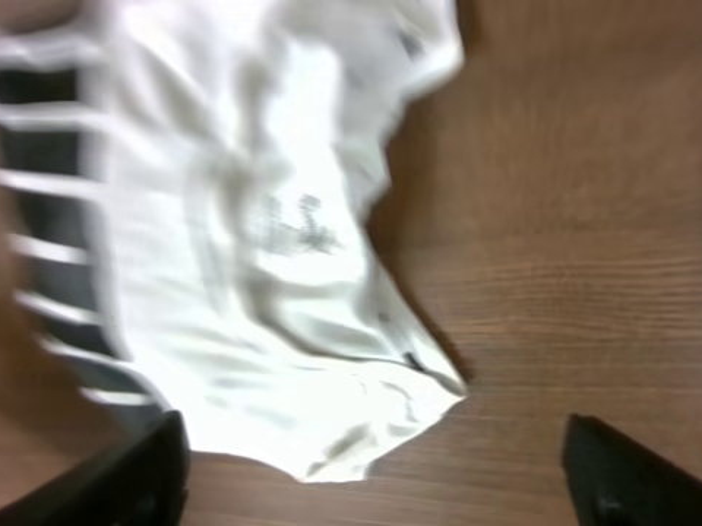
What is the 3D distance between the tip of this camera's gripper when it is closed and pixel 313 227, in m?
0.107

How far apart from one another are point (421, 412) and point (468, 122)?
0.450 feet

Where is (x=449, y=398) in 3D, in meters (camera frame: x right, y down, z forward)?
(0.048, 0.065, 0.225)

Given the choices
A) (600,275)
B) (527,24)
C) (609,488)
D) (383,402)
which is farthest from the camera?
(383,402)

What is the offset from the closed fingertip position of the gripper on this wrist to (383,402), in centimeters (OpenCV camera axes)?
(0.9, 3.2, 13.2)

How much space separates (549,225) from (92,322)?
212mm

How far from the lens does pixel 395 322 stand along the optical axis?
223 millimetres

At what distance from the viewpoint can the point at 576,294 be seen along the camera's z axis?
0.621 feet

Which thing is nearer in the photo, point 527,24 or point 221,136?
point 527,24

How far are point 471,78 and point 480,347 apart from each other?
4.58 inches

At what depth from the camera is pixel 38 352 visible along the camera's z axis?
0.347 metres

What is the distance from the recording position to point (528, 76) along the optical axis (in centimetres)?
16.8

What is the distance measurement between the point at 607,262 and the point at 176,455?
165mm

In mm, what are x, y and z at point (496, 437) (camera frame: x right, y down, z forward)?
(72, 86, 229)

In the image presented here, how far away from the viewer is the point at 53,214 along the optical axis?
0.735 feet

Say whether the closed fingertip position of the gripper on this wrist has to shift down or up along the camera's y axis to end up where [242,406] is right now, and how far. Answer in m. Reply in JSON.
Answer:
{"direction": "down", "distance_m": 0.036}

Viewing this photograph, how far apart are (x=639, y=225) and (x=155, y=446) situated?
173 mm

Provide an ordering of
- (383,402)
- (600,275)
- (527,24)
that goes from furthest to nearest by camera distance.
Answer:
1. (383,402)
2. (600,275)
3. (527,24)

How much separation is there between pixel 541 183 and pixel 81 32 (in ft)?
0.734

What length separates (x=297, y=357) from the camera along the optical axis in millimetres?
212

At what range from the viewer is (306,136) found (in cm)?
17.9

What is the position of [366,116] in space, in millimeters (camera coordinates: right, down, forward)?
(6, -58, 187)

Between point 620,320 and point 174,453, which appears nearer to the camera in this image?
point 174,453

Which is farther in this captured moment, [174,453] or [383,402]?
[383,402]

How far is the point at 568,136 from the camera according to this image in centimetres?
17.0

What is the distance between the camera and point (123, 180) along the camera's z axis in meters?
0.203

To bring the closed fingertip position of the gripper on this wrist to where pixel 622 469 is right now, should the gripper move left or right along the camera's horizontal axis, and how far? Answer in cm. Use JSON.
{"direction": "right", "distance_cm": 3.6}
